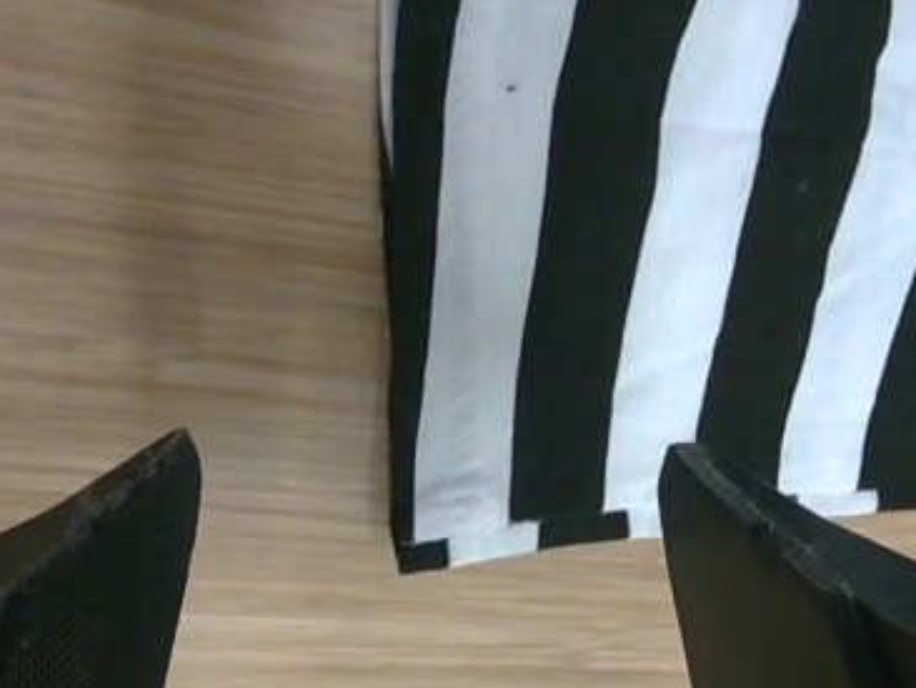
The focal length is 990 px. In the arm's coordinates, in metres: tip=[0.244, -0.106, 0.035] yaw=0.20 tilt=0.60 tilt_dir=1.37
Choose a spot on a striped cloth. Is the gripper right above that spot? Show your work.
Striped cloth: pixel (819, 63)
Spot straight below the gripper: (401, 404)
Gap right in the picture ≈ 0.072 m
Gap up in the picture ≈ 0.058 m
Picture right, in the arm's axes = (cos(yaw), sin(yaw)) = (cos(0.20), sin(0.20)) = (0.980, 0.199)
Picture up, in the arm's axes = (-sin(yaw), cos(yaw)) = (-0.199, 0.980)
Move = gap right * picture right + gap up * picture up = 0.072 * (0.980, 0.199) + 0.058 * (-0.199, 0.980) = (0.059, 0.071) m
Goal = tip + move = (0.244, -0.106) + (0.059, 0.071) = (0.303, -0.035) m
Length of the move = sqrt(0.059^2 + 0.071^2) = 0.092 m
Lined up (within 0.02 m)? 0.092 >= 0.02, so no
